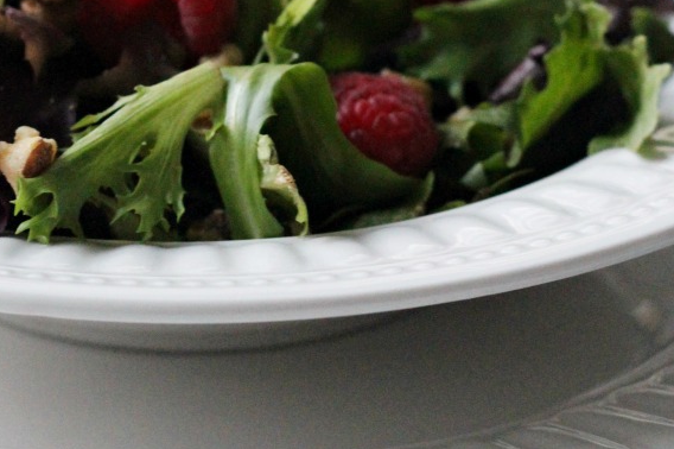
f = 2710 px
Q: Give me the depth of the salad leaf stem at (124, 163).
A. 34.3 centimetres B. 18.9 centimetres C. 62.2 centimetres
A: A
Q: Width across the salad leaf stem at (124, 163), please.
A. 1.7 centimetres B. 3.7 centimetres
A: A
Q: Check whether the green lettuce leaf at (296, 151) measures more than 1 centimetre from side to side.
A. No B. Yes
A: B
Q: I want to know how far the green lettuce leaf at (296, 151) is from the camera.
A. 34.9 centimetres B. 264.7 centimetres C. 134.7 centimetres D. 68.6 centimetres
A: A
